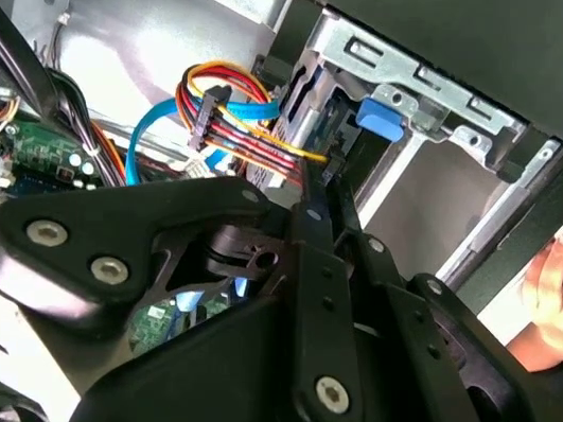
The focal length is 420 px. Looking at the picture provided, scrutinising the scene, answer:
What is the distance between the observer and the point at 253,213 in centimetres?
11.1

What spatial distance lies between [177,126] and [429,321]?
9.97 inches

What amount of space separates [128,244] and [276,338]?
3.3 cm

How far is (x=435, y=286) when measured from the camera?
4.58 inches

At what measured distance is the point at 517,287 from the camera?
0.421 m

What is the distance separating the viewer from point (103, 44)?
27.5cm

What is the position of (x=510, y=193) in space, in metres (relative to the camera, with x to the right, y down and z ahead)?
(0.087, -0.007, 0.157)

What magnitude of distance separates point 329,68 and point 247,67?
0.132 m

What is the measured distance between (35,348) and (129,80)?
255 millimetres

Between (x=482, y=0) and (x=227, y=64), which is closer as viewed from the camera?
(x=482, y=0)

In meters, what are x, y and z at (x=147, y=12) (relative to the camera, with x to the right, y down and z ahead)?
(-0.084, -0.126, 0.267)

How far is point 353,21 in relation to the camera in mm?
121

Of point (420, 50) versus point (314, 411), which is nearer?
point (314, 411)

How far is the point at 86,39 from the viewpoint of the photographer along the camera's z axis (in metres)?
0.272

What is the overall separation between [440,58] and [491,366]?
0.087m

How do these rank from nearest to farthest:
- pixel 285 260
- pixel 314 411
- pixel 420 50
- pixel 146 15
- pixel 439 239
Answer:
pixel 314 411 < pixel 285 260 < pixel 420 50 < pixel 439 239 < pixel 146 15

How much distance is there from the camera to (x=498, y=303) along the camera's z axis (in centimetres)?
43.1

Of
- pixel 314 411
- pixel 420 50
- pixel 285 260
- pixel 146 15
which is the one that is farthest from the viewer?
pixel 146 15

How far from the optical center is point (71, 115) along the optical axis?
0.716 feet

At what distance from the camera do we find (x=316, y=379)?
0.066m

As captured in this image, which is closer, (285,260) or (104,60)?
(285,260)

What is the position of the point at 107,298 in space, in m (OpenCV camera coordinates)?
(-0.027, 0.014, 0.066)

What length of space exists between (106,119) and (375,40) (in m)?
0.233
